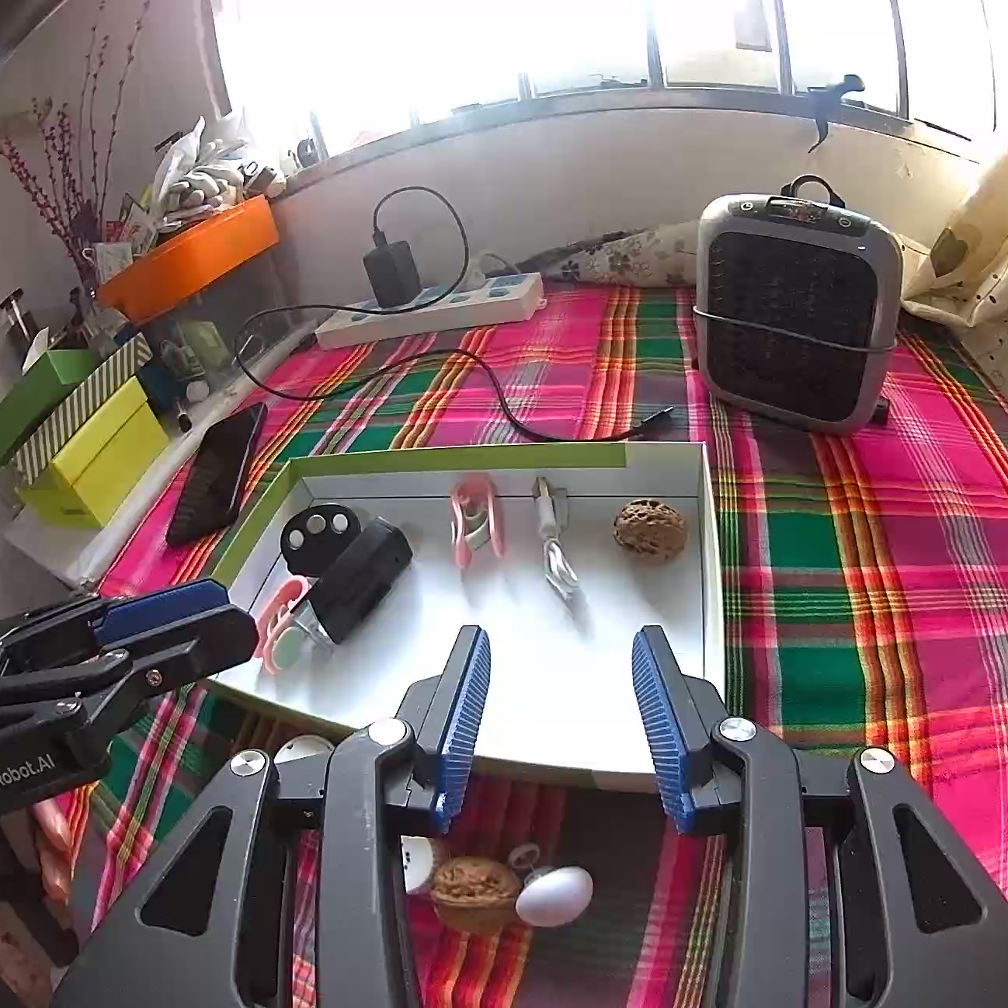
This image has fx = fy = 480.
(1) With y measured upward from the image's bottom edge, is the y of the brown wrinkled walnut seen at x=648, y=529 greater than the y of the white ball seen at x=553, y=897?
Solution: yes
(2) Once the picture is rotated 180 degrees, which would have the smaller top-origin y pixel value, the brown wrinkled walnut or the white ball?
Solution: the white ball
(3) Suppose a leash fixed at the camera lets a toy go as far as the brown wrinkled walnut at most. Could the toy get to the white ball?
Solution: yes
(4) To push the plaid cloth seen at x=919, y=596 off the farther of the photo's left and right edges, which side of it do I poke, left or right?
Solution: right
